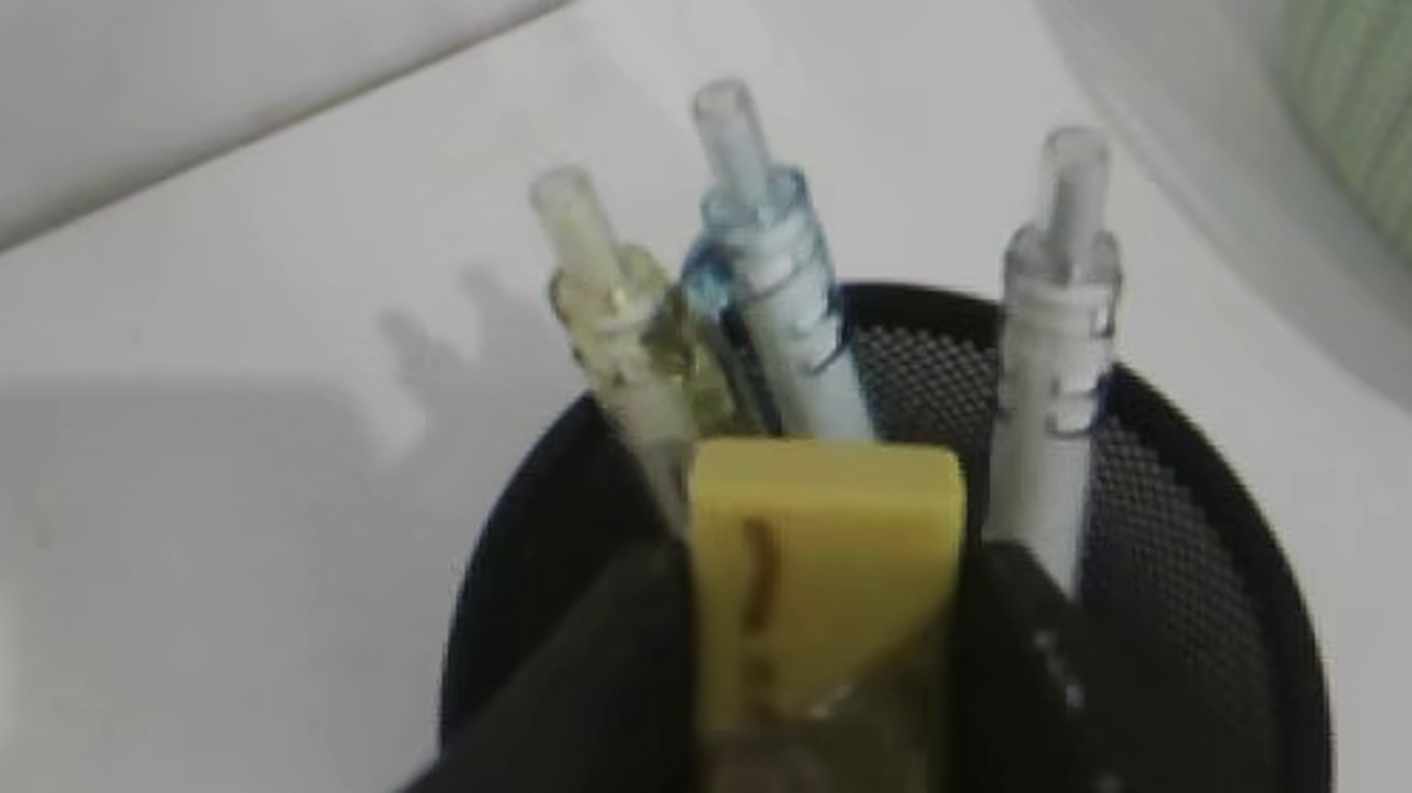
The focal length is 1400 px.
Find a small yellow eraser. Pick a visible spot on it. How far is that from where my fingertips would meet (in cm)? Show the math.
Where the fingertips would meet: pixel (823, 682), depth: about 12.0 cm
Small yellow eraser: pixel (825, 546), depth: about 10.3 cm
Ahead = object depth - fingertip depth = 10.3 - 12.0 = -1.7 cm
Right of the fingertips: about 0.0 cm
Down from the fingertips: about -1.5 cm
Total distance = sqrt(ahead^2 + right^2 + down^2) = sqrt((-1.7)^2 + 0.0^2 + (-1.5)^2) = 2.3 cm
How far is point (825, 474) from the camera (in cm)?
10.6
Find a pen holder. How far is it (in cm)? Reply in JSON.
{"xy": [1179, 554], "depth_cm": 14.4}
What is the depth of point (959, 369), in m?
0.153
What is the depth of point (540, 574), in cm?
14.3
